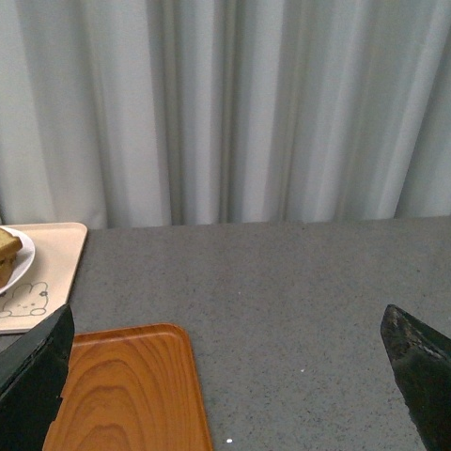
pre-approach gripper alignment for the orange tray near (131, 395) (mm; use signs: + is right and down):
(-70, +280)
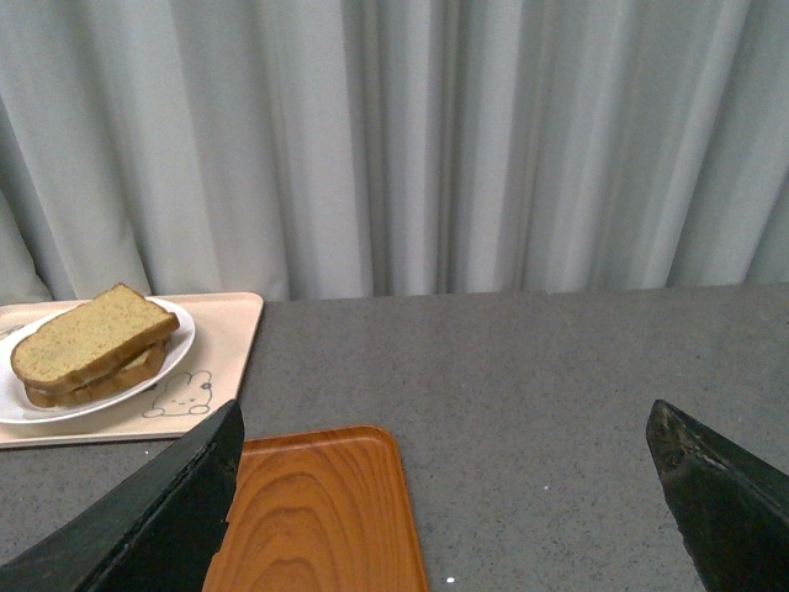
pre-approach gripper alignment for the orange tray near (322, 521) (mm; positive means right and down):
(-67, +281)
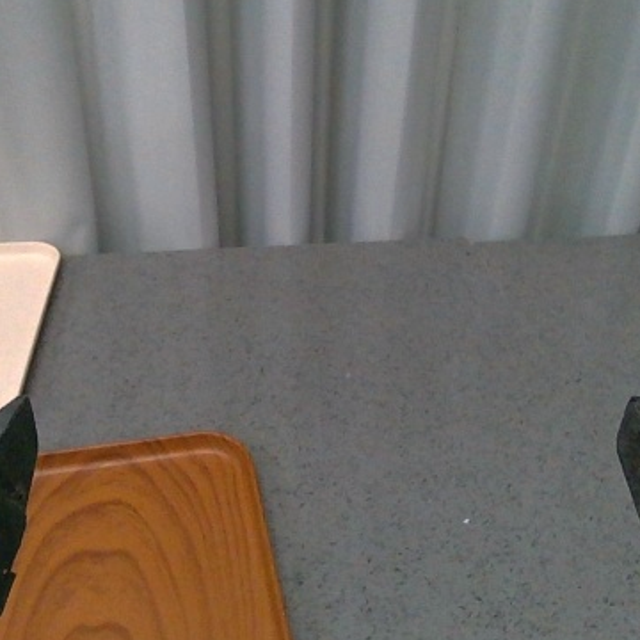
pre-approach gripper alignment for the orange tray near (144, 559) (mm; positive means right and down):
(-71, +282)
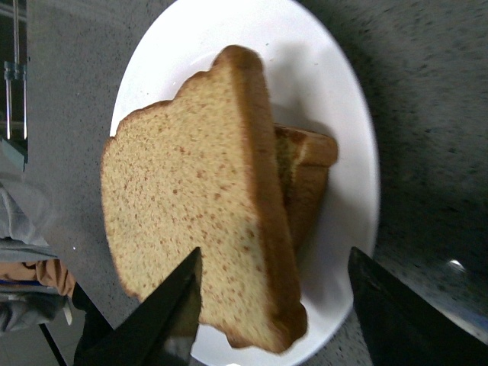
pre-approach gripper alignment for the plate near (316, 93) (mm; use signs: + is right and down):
(+23, -39)
